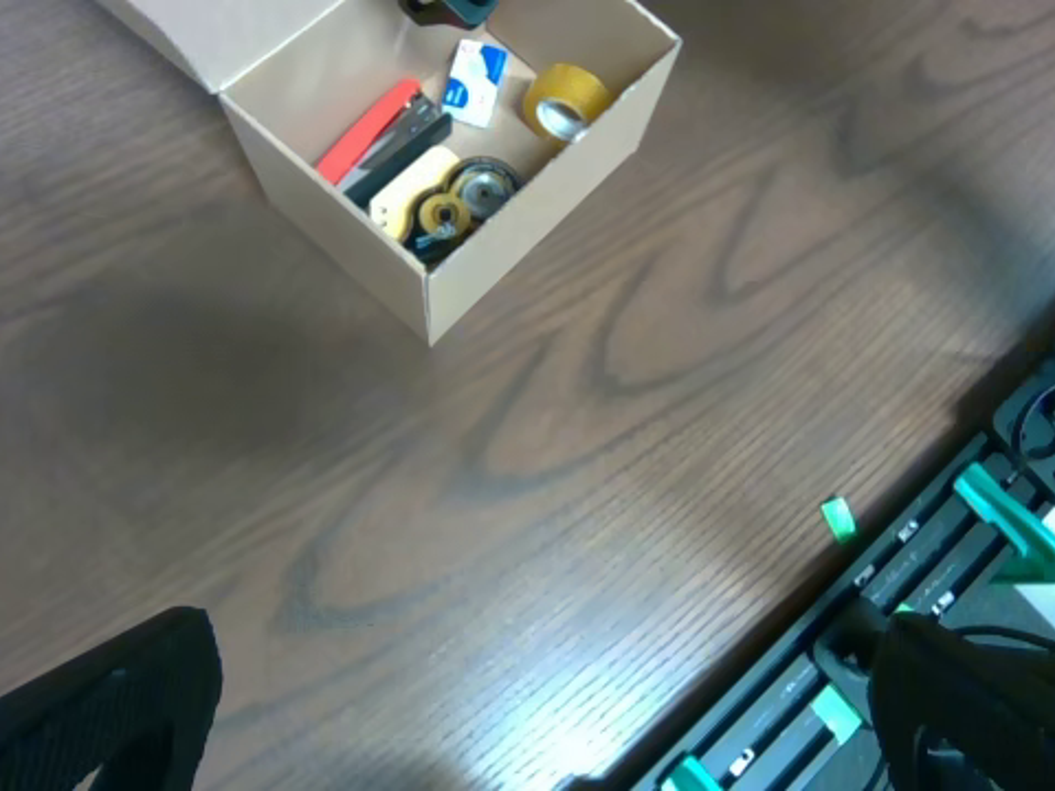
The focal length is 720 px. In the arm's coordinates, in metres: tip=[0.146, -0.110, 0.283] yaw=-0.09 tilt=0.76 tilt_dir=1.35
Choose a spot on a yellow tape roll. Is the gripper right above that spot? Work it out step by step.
Yellow tape roll: at (561, 99)
Going straight down, the gripper lands at: (467, 619)
Error right in the image ~ 0.040 m
Error up in the image ~ 0.288 m
Image right, in the arm's axes = (cos(yaw), sin(yaw)) = (cos(-0.09), sin(-0.09)) = (0.996, -0.090)
Image up, in the arm's axes = (-sin(yaw), cos(yaw)) = (0.090, 0.996)
Move = error right * image right + error up * image up = 0.040 * (0.996, -0.090) + 0.288 * (0.090, 0.996) = (0.066, 0.283) m
New position = tip + move = (0.146, -0.110) + (0.066, 0.283) = (0.212, 0.173) m
Distance to move = sqrt(0.066**2 + 0.283**2) = 0.291 m
Lined up (within 0.02 m)? 0.291 >= 0.02, so no
